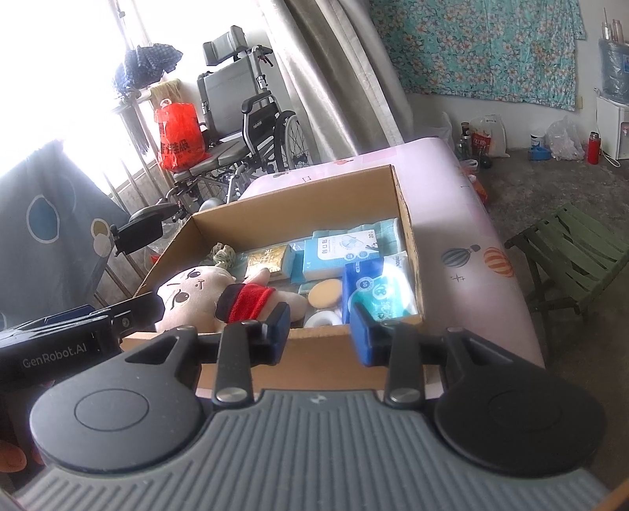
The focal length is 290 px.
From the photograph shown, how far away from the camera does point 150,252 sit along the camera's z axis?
150.3 cm

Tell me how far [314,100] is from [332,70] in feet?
0.47

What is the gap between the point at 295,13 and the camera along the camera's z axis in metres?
0.83

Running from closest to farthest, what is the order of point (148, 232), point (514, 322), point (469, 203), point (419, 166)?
point (514, 322)
point (469, 203)
point (419, 166)
point (148, 232)

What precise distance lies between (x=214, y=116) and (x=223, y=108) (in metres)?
0.08

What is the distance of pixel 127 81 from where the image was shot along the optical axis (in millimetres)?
1134

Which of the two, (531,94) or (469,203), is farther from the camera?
(531,94)

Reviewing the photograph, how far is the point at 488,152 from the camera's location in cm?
151.6

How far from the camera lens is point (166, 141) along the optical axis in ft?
4.10

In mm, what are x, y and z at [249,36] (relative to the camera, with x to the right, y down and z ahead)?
(-440, -1361, 1519)

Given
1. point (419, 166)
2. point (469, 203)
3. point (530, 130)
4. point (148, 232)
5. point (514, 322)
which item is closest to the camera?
point (514, 322)

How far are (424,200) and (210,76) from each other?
168.4 centimetres

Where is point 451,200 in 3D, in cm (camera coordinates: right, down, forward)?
(26.0, -9.0, 52.2)

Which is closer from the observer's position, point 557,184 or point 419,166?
point 419,166

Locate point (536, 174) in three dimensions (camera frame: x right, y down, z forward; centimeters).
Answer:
(121.4, -40.0, 126.0)

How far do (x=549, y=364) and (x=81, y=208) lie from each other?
6.794 ft

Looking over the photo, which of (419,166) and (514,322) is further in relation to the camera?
(419,166)

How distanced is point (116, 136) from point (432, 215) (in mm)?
1904

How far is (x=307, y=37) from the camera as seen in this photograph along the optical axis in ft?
2.92

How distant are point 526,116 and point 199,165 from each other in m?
1.85

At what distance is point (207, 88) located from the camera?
1.61 metres

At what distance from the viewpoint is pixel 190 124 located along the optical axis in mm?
1373

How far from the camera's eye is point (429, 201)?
54.5 cm
